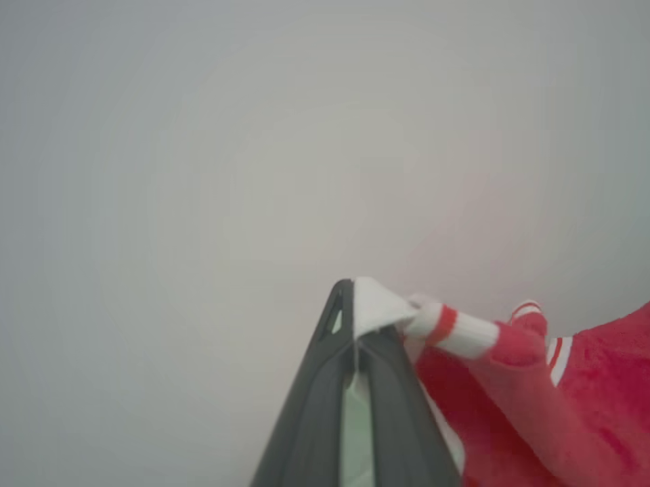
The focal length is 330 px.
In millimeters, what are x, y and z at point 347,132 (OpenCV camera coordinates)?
(17, -83, 245)

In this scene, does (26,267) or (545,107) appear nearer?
(26,267)

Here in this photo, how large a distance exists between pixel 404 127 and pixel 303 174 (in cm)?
8.9

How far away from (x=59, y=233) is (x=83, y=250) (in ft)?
0.06

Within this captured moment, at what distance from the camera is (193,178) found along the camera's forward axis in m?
0.23

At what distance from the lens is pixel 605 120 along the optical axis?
9.75 inches

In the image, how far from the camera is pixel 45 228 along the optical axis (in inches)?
8.18

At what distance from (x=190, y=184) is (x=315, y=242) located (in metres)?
0.09

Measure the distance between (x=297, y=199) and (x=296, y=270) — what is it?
0.05 meters

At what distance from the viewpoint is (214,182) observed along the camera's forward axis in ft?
0.76

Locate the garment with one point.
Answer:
[638,379]

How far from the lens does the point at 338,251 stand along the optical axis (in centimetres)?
22.3

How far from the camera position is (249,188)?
23.3cm

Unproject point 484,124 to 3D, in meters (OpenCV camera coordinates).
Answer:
(0.133, -0.099, 0.260)

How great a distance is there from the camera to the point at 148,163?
0.746 ft

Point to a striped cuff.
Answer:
(455, 331)

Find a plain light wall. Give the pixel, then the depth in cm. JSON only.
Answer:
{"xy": [265, 136], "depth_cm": 23.8}

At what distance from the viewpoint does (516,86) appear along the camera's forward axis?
261mm
